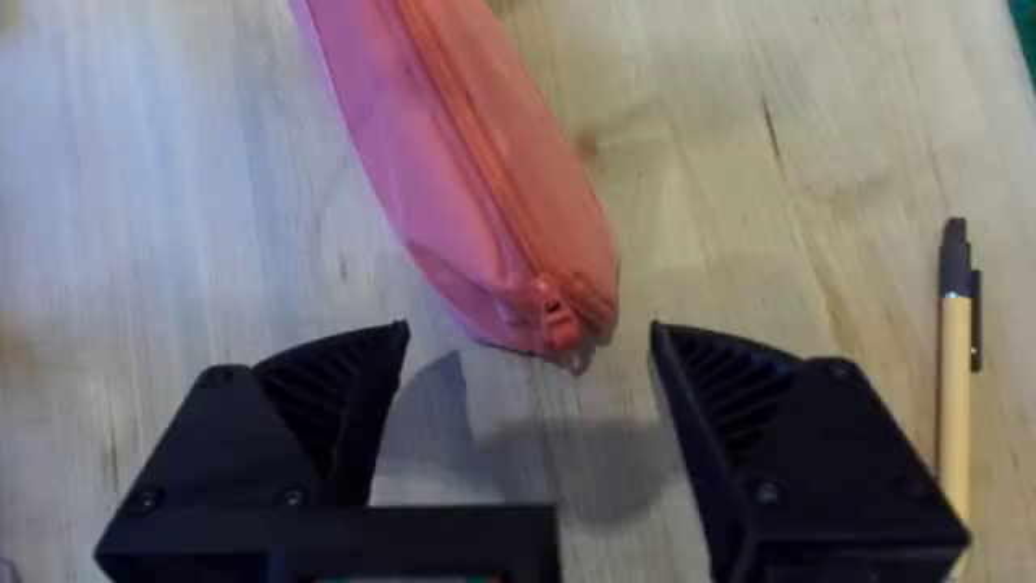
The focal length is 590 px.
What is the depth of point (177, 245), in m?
0.292
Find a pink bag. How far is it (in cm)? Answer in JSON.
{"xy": [488, 200], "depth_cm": 19.8}
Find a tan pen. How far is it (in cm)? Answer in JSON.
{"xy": [959, 277], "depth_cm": 25.2}
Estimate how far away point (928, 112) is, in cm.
27.0
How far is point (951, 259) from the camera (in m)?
0.255
